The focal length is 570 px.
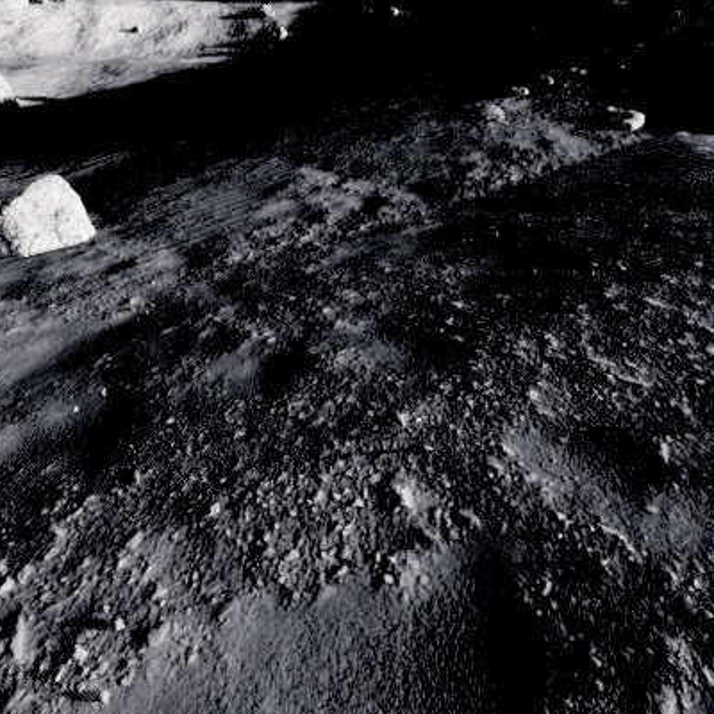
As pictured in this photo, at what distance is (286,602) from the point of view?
2.19m

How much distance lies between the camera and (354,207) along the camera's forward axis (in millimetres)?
8656

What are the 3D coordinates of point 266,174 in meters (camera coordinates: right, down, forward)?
(-1.85, -3.71, 11.13)

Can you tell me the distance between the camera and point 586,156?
1046cm

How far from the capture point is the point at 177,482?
2821 millimetres

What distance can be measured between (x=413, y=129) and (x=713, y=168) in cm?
630

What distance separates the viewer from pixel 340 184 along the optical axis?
9.87 meters

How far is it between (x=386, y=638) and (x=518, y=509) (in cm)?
83

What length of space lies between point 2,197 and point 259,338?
1289cm

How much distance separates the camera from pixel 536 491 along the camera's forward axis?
2653 mm

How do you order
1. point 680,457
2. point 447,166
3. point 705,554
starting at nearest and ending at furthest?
point 705,554 < point 680,457 < point 447,166

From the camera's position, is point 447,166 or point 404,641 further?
point 447,166

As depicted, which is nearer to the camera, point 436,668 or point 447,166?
point 436,668

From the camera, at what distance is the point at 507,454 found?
288 centimetres

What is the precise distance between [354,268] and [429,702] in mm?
4543

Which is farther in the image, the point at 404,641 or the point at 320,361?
the point at 320,361

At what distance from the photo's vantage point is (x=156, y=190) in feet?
37.6

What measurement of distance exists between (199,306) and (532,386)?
3.27 metres

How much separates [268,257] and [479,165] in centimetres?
507

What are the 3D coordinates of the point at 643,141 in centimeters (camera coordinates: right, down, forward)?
(524, -404, 1104)

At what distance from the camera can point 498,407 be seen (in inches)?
126

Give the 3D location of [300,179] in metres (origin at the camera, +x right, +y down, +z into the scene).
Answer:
(-1.07, -3.29, 10.24)

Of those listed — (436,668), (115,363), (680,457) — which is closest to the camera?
(436,668)
